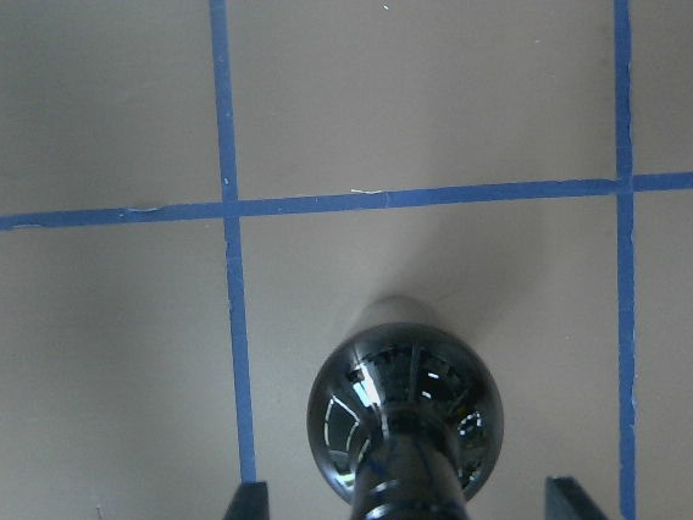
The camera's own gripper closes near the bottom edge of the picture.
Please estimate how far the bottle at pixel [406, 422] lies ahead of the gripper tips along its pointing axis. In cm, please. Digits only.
1.8
